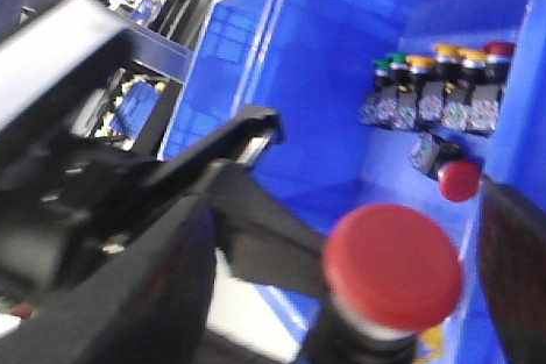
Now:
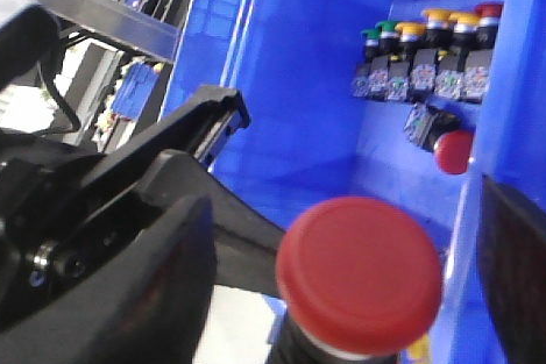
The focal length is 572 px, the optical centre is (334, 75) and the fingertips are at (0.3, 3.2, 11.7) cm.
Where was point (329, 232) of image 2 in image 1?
[370, 230]
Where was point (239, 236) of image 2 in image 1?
[281, 236]
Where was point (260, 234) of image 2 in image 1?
[300, 235]
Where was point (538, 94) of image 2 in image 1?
[544, 128]
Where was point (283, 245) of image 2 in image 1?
[333, 239]
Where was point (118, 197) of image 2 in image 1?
[174, 197]
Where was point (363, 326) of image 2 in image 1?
[399, 307]
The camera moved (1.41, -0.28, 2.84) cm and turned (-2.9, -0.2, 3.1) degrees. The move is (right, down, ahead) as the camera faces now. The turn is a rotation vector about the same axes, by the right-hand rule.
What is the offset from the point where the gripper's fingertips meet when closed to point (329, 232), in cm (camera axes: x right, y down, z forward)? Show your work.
Match in image 1: (370, 230)
Lens distortion: small
With the camera's turn undone = (370, 230) rotated by (2.9, 0.2, -3.1) degrees = (379, 197)
Disparity in x = 379 - 329 = 50 px
Pixels from centre = 379 - 334 = 45 px
Depth = (focal length · move right - pixels from centre · move ahead) / disparity = (572 · 1.41 - 45 · 2.84) / 50 = (806.52 - 127.8) / 50 = 678.72 / 50 = 13.6 cm
Right of the camera = (x - centre x) · depth / focal length = (329 - 334) · 13.6 / 572 = -0.1 cm
Down from the camera = (y - centre y) · depth / focal length = (232 - 75) · 13.6 / 572 = 3.7 cm
From the fingertips = (right, down, depth) - fingertips = (-0.1, 3.7, 13.6) - (0.3, 3.2, 11.7) = (-0.4, 0.5, 1.9) cm
If I closed now, would that point be between the fingertips? no
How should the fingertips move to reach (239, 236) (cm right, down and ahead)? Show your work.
Match in image 1: (281, 236)
Lens distortion: small
With the camera's turn undone = (281, 236) rotated by (2.9, 0.2, -3.1) degrees = (292, 208)
Disparity in x = 292 - 239 = 53 px
Pixels from centre = 292 - 334 = -42 px
Depth = (focal length · move right - pixels from centre · move ahead) / disparity = (572 · 1.41 - (-42) · 2.84) / 53 = (806.52 - (-119.28)) / 53 = 925.8 / 53 = 17.5 cm
Right of the camera = (x - centre x) · depth / focal length = (239 - 334) · 17.5 / 572 = -2.9 cm
Down from the camera = (y - centre y) · depth / focal length = (236 - 75) · 17.5 / 572 = 4.9 cm
From the fingertips = (right, down, depth) - fingertips = (-2.9, 4.9, 17.5) - (0.3, 3.2, 11.7) = (-3.2, 1.7, 5.8) cm
If I closed now, would that point be between the fingertips? no
